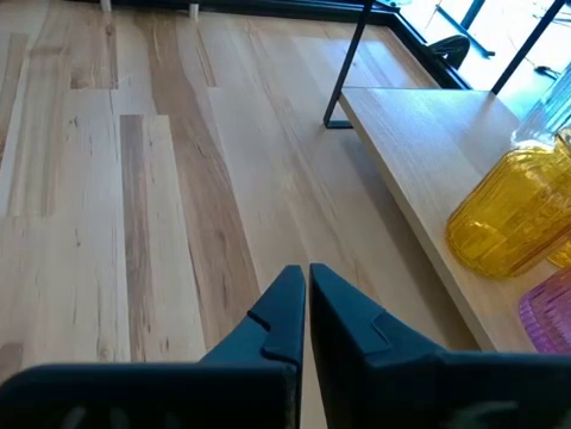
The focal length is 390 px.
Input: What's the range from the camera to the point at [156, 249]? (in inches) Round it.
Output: The depth is 11 inches.
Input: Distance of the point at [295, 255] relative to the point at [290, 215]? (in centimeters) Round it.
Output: Straight line: 4 centimeters.
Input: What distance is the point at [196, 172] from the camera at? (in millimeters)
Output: Estimated at 329 millimeters.
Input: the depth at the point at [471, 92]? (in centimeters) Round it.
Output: Its depth is about 44 centimeters.
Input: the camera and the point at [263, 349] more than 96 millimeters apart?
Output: nope
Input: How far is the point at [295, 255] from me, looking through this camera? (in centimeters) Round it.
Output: Around 30 centimeters.
